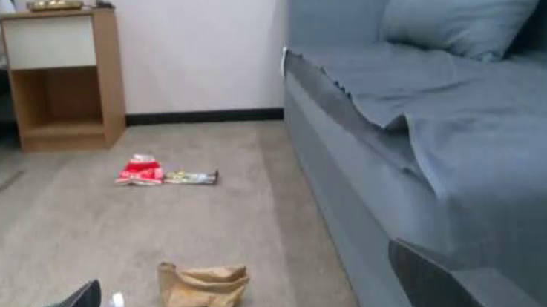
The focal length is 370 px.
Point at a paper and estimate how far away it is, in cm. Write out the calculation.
Position in the image: (202, 289)
Edge pixels: (159, 288), (243, 293)
Size in pixels = sqrt((243 - 159)^2 + (293 - 288)^2) = 84 px
Actual size ≈ 16.7 cm
Depth = focal length * actual size / size in pixels = 370 * 16.7 / 84 = 73.6 cm
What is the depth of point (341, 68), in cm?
89.7
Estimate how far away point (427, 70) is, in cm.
81.2
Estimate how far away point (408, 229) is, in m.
0.44
